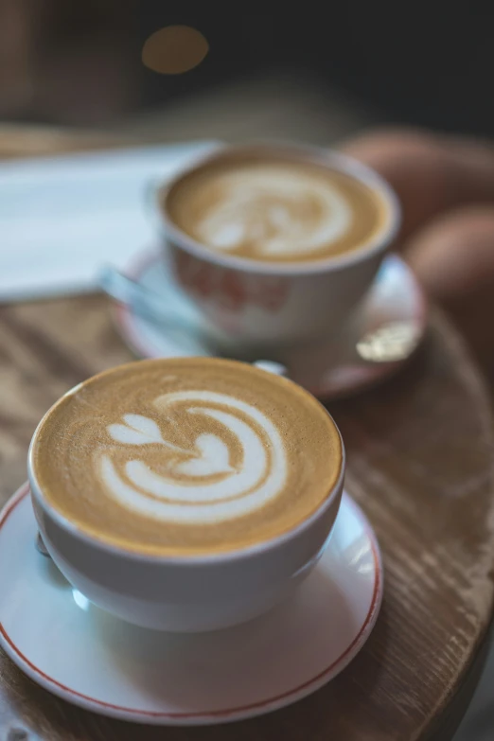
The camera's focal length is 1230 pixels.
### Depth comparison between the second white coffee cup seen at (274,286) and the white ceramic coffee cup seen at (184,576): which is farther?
the second white coffee cup

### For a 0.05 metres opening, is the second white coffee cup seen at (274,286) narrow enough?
no

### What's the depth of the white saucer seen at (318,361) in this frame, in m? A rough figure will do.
~0.58 metres

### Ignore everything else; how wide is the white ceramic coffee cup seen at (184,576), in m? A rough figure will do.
~0.08 metres

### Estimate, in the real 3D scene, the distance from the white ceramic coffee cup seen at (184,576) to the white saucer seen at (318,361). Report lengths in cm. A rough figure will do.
~21 centimetres

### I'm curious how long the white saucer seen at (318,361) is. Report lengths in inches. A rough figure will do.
~6 inches

